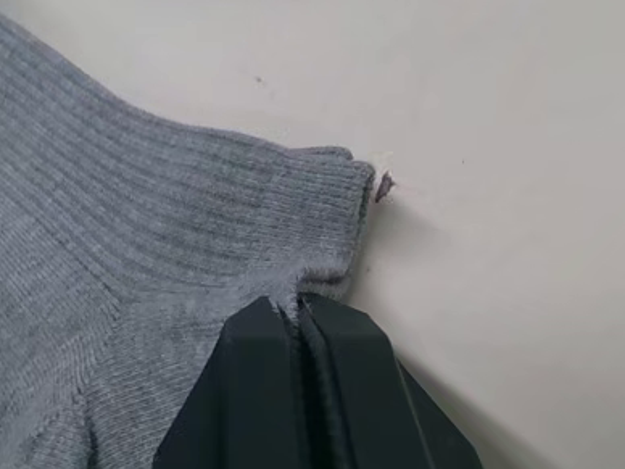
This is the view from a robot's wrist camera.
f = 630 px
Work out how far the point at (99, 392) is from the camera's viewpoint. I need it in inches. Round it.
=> About 4 in.
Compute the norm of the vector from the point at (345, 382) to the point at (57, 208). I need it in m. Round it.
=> About 0.10 m.
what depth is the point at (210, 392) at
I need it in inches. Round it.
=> About 3 in.
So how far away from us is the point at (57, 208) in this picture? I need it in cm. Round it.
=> About 14 cm.
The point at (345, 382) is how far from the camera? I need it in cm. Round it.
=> About 7 cm.
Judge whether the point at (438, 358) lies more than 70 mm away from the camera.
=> Yes.
